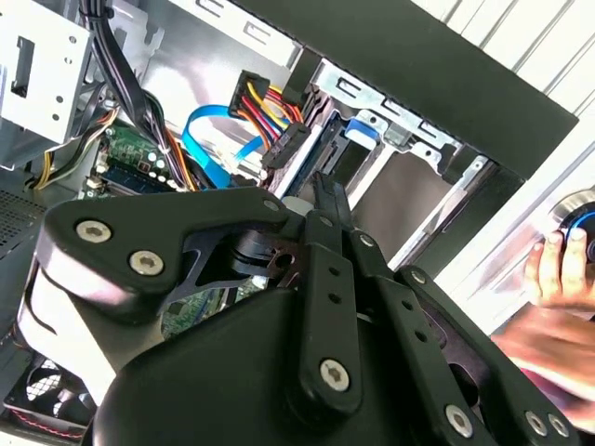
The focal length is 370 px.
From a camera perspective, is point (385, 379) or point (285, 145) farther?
point (285, 145)

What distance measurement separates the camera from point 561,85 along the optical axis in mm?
329

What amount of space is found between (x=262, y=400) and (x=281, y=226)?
0.208 ft

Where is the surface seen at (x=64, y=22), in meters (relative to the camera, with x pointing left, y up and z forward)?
(0.103, 0.088, 0.162)

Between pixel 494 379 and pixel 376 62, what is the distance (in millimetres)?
128

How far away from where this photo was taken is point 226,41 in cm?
31.2

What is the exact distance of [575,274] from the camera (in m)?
0.370

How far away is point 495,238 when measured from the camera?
1.354 feet

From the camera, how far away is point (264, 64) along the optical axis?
320mm

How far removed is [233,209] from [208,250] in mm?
13

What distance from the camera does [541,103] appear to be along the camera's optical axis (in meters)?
0.167

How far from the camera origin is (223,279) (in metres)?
0.114

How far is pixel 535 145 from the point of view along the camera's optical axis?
176 millimetres

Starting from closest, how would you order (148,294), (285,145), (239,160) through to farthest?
(148,294)
(285,145)
(239,160)

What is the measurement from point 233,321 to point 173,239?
2.3 cm

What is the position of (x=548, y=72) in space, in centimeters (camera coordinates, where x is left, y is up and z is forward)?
(-22.5, 13.1, 32.4)

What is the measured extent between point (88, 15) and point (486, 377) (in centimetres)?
22.8

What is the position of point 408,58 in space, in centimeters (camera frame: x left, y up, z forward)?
(-4.8, 7.0, 15.8)

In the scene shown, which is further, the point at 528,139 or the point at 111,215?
the point at 528,139

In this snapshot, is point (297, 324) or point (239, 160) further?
point (239, 160)

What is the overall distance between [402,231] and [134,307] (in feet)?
0.742

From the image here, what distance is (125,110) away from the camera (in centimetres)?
24.9

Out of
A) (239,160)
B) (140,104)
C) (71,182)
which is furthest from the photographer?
(71,182)
